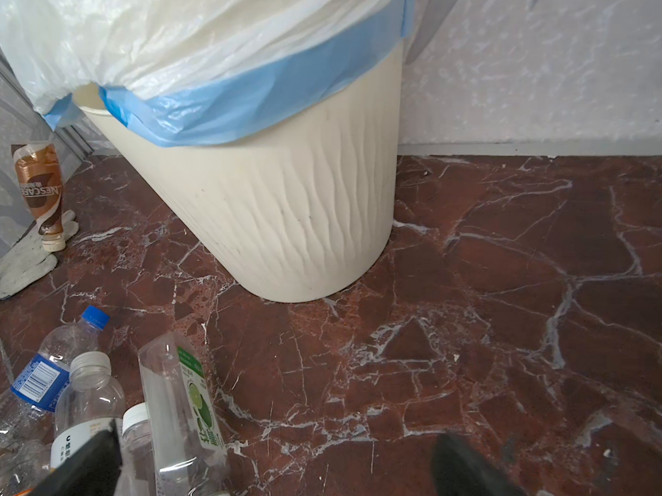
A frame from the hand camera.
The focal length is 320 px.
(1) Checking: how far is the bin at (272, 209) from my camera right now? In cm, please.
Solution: Close to 23.1 cm.
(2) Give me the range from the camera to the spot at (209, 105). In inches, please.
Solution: 5.7 in, roughly.
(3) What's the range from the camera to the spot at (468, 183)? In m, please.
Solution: Looks like 0.409 m.
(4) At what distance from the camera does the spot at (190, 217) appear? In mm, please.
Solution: Close to 249 mm.
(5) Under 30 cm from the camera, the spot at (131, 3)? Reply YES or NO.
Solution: YES.
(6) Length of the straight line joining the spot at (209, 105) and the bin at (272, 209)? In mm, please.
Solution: ~95 mm
